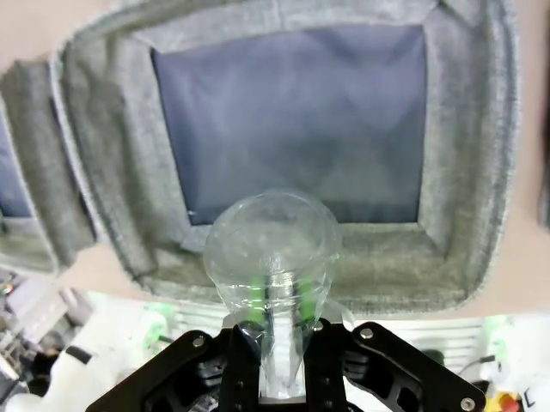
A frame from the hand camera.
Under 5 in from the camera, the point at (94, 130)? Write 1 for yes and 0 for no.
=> 0
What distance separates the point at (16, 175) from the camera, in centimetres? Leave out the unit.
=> 32.5
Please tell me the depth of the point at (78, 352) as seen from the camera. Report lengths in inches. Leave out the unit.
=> 17.4
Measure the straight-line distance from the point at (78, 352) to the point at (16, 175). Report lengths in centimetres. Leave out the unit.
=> 31.8
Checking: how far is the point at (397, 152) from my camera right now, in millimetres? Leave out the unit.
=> 222
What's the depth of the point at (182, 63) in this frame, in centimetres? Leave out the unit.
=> 21.9
